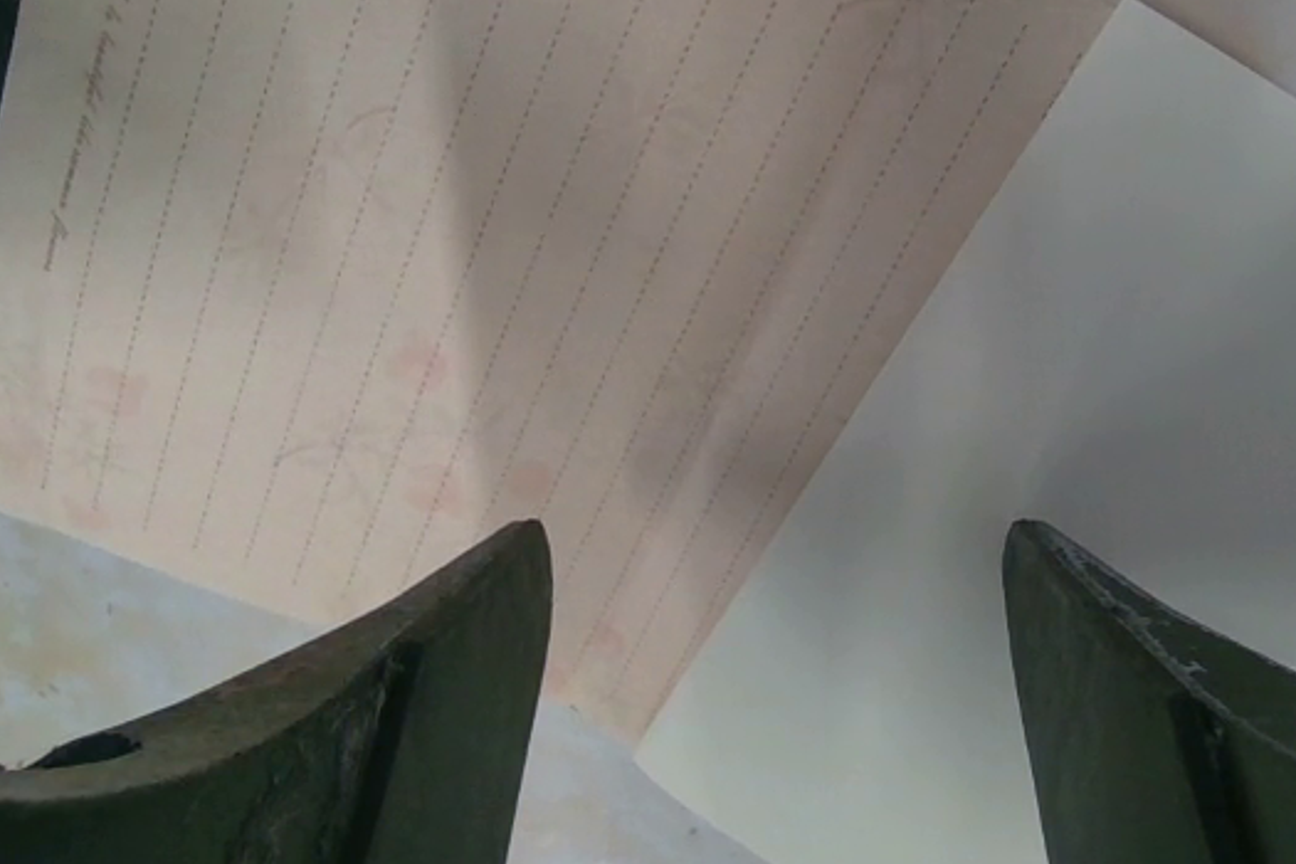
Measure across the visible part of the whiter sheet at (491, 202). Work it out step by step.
True size ≈ 12.7 cm
Endpoints: (17, 34), (892, 344)
Size in pixels = √((892 - 17)² + (344 - 34)²) = 928 px
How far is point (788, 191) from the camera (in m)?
0.155
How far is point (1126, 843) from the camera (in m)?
0.096
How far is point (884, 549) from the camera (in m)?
0.160
